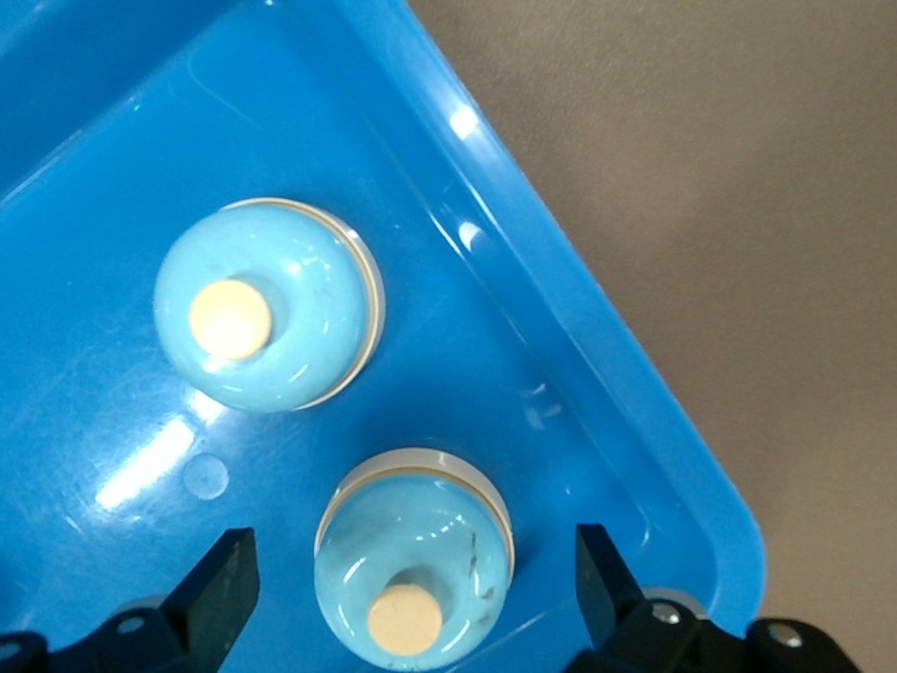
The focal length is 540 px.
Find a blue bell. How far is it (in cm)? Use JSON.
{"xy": [414, 564], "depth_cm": 14.7}
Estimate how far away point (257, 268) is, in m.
0.14
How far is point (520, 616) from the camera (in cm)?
18.8
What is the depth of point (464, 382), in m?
0.18
